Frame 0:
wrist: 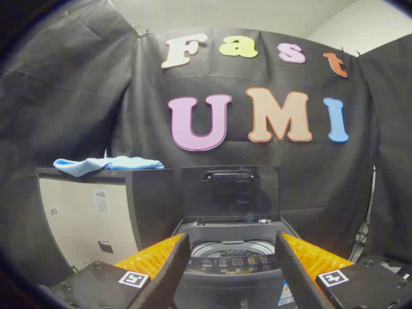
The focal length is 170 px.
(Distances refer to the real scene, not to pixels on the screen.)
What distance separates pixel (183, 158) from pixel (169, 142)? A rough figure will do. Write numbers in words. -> Twelve centimetres
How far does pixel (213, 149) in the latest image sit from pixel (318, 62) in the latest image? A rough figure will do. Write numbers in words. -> Ninety-nine centimetres
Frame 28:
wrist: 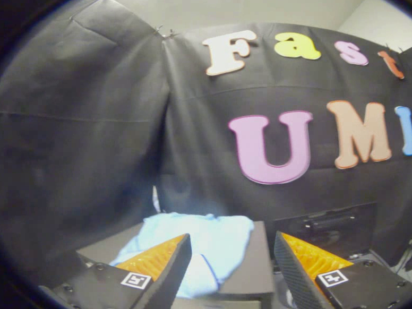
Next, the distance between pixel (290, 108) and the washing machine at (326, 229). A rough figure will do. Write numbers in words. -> Fifty-three centimetres
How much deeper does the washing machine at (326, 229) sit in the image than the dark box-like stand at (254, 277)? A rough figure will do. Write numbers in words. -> Eighteen centimetres
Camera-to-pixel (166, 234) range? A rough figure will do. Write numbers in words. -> Thirty-four centimetres
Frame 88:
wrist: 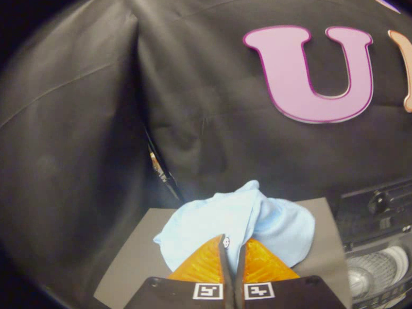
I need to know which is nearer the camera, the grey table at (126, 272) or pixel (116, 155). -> The grey table at (126, 272)
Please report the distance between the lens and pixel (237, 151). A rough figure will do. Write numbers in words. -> Fifty centimetres
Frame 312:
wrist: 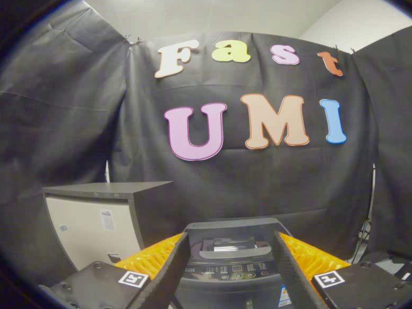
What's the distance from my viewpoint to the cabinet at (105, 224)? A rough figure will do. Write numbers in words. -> Thirty-three centimetres
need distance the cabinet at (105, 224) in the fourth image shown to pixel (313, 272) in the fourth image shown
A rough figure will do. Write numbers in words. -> Forty-one centimetres
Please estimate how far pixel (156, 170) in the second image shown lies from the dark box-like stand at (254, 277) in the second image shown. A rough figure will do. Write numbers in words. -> Sixty-two centimetres
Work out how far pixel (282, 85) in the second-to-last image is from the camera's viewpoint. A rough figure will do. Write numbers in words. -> Thirty-seven centimetres
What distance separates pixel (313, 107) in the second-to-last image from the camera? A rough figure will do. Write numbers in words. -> Thirty-six centimetres
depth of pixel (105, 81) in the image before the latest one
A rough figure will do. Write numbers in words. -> Thirty-seven centimetres
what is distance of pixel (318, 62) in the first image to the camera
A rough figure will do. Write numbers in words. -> Eighty-four centimetres
